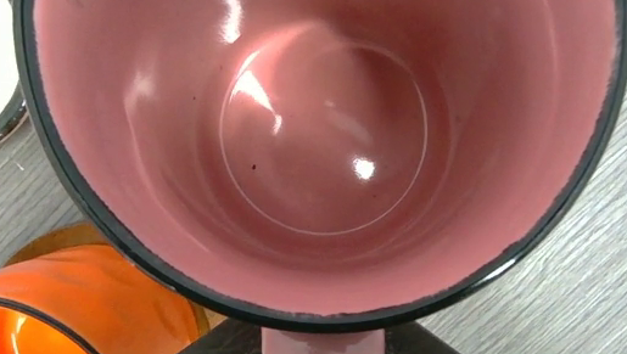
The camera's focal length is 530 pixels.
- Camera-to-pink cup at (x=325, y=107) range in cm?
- 14.9cm.
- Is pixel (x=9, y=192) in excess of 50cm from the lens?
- No.
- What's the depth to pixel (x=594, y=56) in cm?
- 7.9cm.
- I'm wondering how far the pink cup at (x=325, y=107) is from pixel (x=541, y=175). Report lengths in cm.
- 7.7cm.
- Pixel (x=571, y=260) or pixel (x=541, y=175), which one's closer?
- Pixel (x=541, y=175).
